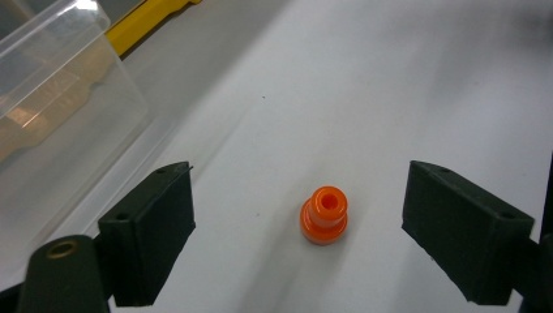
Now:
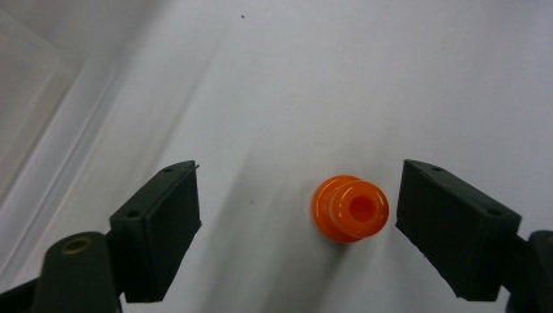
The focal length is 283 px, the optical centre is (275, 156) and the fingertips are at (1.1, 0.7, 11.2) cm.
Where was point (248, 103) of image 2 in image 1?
[262, 149]
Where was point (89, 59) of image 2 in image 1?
[159, 115]
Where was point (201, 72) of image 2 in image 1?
[232, 128]
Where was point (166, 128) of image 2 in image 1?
[203, 161]
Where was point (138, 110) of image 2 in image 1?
[186, 148]
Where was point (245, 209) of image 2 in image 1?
[252, 219]
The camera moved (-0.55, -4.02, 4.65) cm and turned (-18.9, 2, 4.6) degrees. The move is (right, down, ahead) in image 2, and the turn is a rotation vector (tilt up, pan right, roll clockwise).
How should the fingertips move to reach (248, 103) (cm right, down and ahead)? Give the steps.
In image 1: (262, 149)
Lens distortion: small
Corrected for the turn = (262, 149) rotated by (18.9, -2, -4.6) degrees = (246, 53)
Shift in y = 53 − 103 = -50 px
Pixels from centre = 53 − 156 = -103 px
Depth = (focal length × move down − pixels from centre × move ahead) / shift = (283 × (-4.02) − (-103) × 4.65) / (-50) = (-1137.66 − (-478.95)) / (-50) = -658.71 / (-50) = 13.2 cm
Right of the camera = (x − centre x) × depth / focal length = (248 − 275) × 13.2 / 283 = -1.3 cm
Down from the camera = (y − centre y) × depth / focal length = (103 − 156) × 13.2 / 283 = -2.5 cm
Offset = (right, down, depth) − fingertips = (-1.3, -2.5, 13.2) − (1.1, 0.7, 11.2) = (-2.4, -3.2, 2.0) cm
Between the fingers? no
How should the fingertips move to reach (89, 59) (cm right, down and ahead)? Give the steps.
In image 1: (159, 115)
Lens distortion: small
Corrected for the turn = (159, 115) rotated by (18.9, -2, -4.6) degrees = (127, 21)
Shift in x = 127 − 89 = 38 px
Pixels from centre = 127 − 275 = -148 px
Depth = (focal length × move right − pixels from centre × move ahead) / shift = (283 × (-0.55) − (-148) × 4.65) / 38 = (-155.65 − (-688.2)) / 38 = 532.55 / 38 = 14.0 cm
Right of the camera = (x − centre x) × depth / focal length = (89 − 275) × 14.0 / 283 = -9.2 cm
Down from the camera = (y − centre y) × depth / focal length = (59 − 156) × 14.0 / 283 = -4.8 cm
Offset = (right, down, depth) − fingertips = (-9.2, -4.8, 14.0) − (1.1, 0.7, 11.2) = (-10.3, -5.5, 2.8) cm
Between the fingers? no
